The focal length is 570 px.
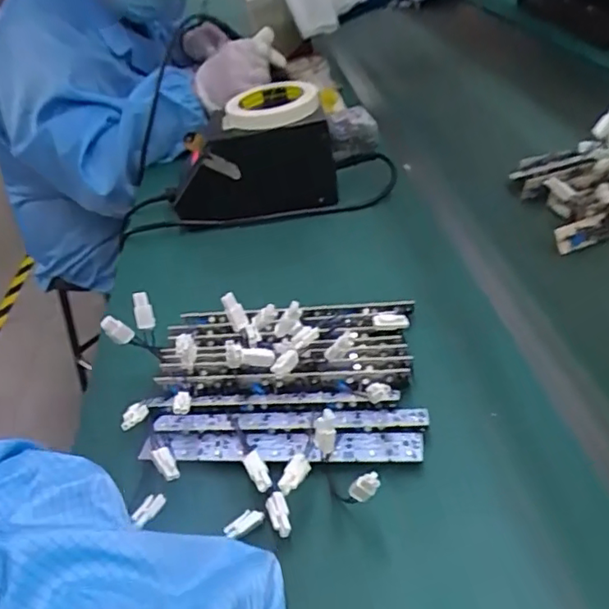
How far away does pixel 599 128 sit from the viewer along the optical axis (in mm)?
557

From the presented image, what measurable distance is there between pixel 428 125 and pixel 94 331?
1140 millimetres

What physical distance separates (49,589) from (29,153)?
2.792ft

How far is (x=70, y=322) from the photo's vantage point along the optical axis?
161.1 cm

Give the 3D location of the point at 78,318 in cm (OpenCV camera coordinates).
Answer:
(-62.8, 3.8, 158.6)

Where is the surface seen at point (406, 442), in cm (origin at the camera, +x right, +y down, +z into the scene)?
(6.6, 8.9, 36.9)

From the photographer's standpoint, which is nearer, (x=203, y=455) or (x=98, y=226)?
(x=203, y=455)

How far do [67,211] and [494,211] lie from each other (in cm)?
78.7

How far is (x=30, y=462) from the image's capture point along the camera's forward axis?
32.7 centimetres

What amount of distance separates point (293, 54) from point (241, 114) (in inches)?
19.37

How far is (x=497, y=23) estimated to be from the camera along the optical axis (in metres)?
0.969

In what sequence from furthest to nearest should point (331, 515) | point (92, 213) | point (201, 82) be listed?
1. point (92, 213)
2. point (201, 82)
3. point (331, 515)

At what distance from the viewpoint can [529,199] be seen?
2.019 feet

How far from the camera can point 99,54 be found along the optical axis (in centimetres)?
98.9

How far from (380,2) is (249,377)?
35.47 inches

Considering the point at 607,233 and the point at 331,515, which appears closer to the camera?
the point at 331,515

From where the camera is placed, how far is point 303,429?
0.388 metres

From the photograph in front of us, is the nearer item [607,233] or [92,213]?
[607,233]

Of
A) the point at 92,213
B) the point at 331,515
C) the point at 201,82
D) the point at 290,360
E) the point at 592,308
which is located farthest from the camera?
the point at 92,213

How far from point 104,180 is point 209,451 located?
1.839 feet

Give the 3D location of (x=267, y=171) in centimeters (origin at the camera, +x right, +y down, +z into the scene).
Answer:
(-4.3, -15.7, 67.1)

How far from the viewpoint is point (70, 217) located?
3.462ft

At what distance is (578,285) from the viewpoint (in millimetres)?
526
